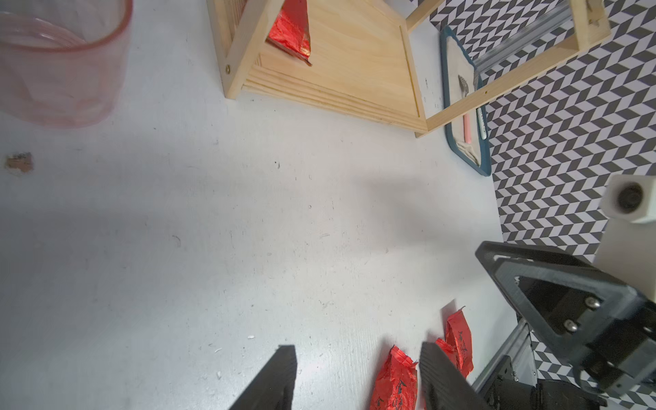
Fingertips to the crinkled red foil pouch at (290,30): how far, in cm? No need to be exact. 24
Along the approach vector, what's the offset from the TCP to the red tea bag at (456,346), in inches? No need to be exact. 7
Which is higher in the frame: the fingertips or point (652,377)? the fingertips
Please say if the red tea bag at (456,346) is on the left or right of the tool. right
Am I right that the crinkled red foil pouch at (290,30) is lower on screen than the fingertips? no
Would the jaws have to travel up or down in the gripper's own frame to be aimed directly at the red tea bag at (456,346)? down
